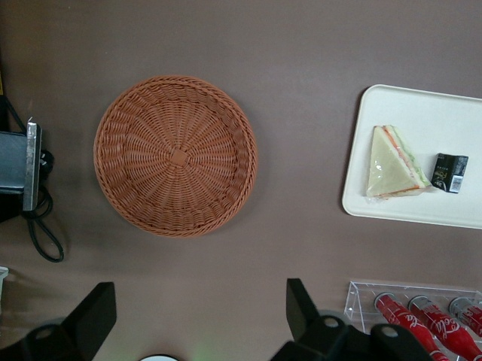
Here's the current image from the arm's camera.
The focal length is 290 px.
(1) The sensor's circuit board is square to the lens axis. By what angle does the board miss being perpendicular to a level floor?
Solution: 79°
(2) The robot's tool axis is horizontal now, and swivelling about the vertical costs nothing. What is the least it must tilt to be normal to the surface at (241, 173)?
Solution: 33°
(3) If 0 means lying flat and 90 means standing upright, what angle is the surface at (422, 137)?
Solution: 0°
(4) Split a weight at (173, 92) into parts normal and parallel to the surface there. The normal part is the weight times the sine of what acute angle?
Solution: 43°
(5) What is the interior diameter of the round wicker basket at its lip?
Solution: 279 millimeters
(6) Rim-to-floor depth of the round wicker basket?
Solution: 43 millimeters
